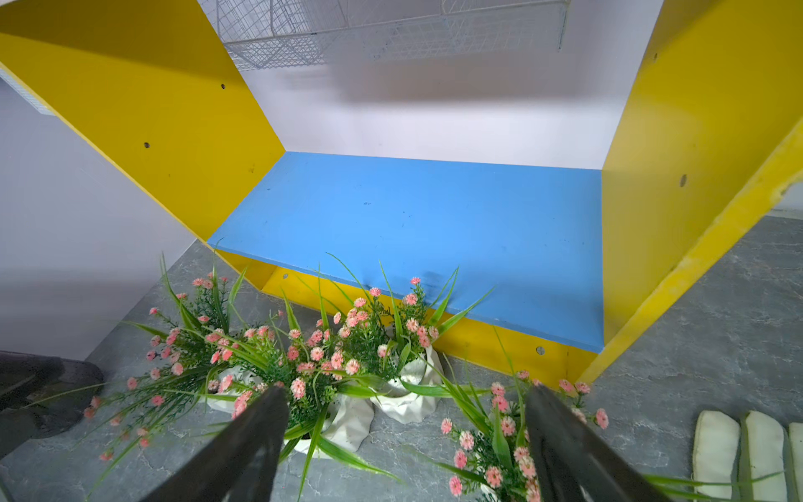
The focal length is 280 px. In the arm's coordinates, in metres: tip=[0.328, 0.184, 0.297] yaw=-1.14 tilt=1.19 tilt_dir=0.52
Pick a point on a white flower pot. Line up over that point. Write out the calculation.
White flower pot: pixel (402, 405)
Spot straight below the gripper: (451, 459)
Error right in the picture ≈ -0.052 m
Error up in the picture ≈ 0.049 m
Picture right, in the arm's axes = (cos(yaw), sin(yaw)) = (cos(-1.14), sin(-1.14)) = (0.418, -0.909)
Picture up, in the arm's axes = (-sin(yaw), cos(yaw)) = (0.909, 0.418)
Move = error right × picture right + error up × picture up = -0.052 × (0.418, -0.909) + 0.049 × (0.909, 0.418) = (0.023, 0.068) m
Target = tip + move = (0.328, 0.184) + (0.023, 0.068) = (0.351, 0.252) m
Length of the move = √(0.023² + 0.068²) = 0.072 m
Lined up already (within 0.02 m)? 0.072 ≥ 0.02, so no
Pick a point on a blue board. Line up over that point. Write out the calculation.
Blue board: pixel (506, 222)
Spot straight below the gripper: (451, 459)
Error right in the picture ≈ 0.081 m
Error up in the picture ≈ 0.193 m
Picture right, in the arm's axes = (cos(yaw), sin(yaw)) = (cos(-1.14), sin(-1.14)) = (0.418, -0.909)
Picture up, in the arm's axes = (-sin(yaw), cos(yaw)) = (0.909, 0.418)
Move = error right × picture right + error up × picture up = 0.081 × (0.418, -0.909) + 0.193 × (0.909, 0.418) = (0.209, 0.007) m
Target = tip + move = (0.328, 0.184) + (0.209, 0.007) = (0.537, 0.191) m
Length of the move = √(0.209² + 0.007²) = 0.209 m
Lined up already (within 0.02 m)? 0.209 ≥ 0.02, so no
